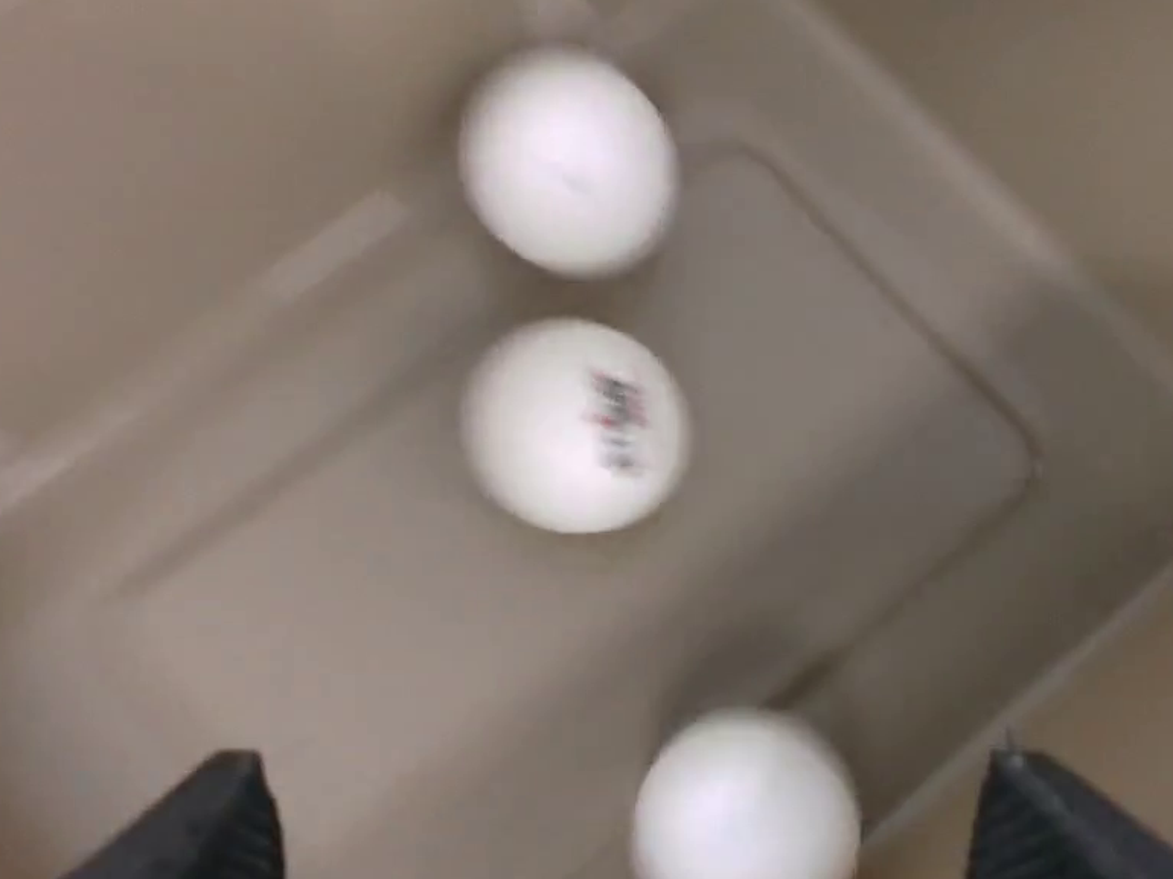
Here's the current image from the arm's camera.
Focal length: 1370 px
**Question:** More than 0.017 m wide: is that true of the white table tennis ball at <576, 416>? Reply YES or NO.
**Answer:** YES

